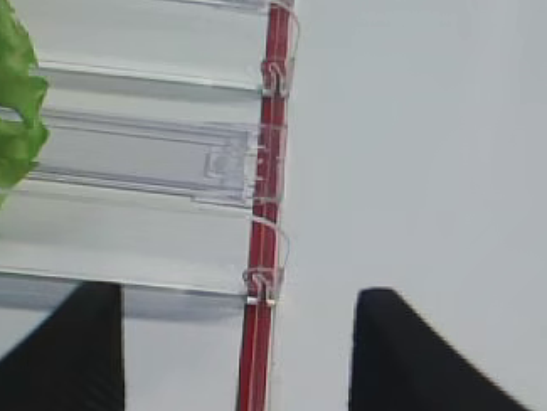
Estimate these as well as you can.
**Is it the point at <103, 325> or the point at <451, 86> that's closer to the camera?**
the point at <103, 325>

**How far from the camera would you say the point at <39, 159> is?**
around 34.0 cm

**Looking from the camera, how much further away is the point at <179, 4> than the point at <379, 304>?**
around 28.7 cm

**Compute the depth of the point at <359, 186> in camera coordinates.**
around 35.2 cm

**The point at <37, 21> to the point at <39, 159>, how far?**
around 8.2 cm

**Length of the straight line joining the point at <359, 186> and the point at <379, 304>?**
around 24.1 cm

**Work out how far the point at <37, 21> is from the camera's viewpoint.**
around 38.4 cm

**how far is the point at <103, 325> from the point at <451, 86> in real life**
around 31.5 cm

